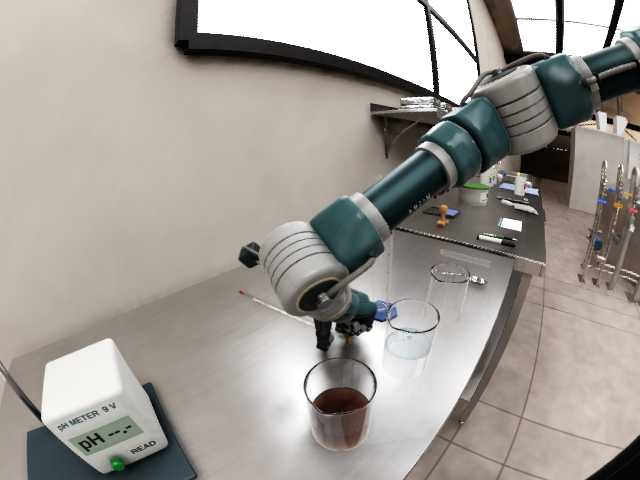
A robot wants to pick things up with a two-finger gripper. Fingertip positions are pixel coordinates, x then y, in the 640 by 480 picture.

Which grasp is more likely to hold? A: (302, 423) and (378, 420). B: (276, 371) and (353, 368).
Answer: A

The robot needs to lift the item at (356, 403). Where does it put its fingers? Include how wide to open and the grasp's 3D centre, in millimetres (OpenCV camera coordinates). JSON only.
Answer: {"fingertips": [[302, 422], [379, 420]], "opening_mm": 90, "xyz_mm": [24, 212, 253]}

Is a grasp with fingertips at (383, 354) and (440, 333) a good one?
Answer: Yes

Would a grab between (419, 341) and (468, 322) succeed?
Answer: No

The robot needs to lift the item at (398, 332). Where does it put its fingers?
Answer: [[378, 336], [436, 349]]

